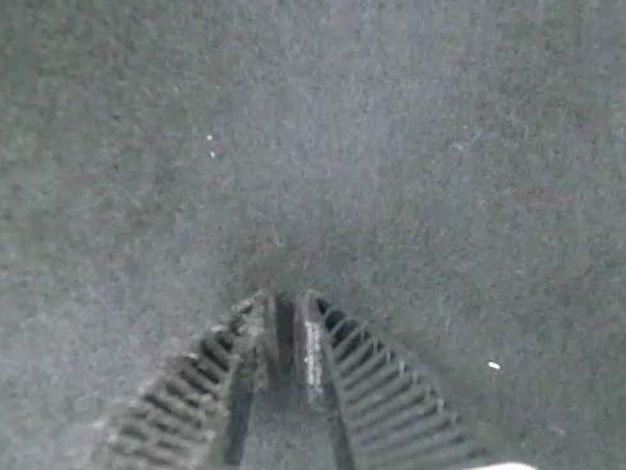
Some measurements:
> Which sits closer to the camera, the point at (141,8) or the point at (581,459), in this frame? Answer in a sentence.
The point at (141,8) is nearer the lens.
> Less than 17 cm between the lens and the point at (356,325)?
yes
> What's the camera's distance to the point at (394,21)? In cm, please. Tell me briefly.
Looks like 12.5 cm.
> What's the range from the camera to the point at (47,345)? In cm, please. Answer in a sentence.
I'd estimate 12.0 cm.
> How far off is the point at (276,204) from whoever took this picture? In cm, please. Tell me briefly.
Estimated at 12.4 cm.
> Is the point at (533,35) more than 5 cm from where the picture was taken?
yes
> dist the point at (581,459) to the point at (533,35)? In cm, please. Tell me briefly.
Somewhere around 10.0 cm.
